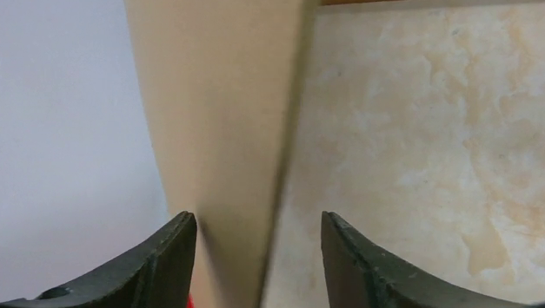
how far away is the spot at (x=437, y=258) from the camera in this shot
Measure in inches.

12 in

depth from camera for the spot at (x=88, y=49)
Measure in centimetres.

52 cm

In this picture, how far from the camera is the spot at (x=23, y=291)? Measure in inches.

20 in

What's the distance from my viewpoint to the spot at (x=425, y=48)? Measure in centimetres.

31 cm

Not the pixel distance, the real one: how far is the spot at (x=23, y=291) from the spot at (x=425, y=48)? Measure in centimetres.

58 cm

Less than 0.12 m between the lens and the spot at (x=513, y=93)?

no

